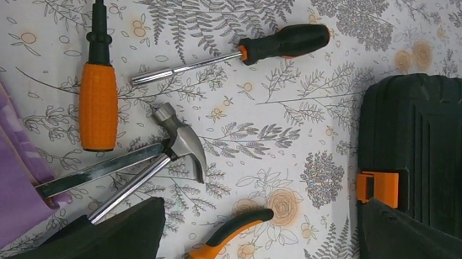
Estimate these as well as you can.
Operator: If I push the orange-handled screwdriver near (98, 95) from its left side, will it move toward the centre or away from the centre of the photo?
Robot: Toward the centre.
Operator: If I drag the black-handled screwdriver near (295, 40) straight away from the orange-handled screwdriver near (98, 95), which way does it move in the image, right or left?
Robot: Right.
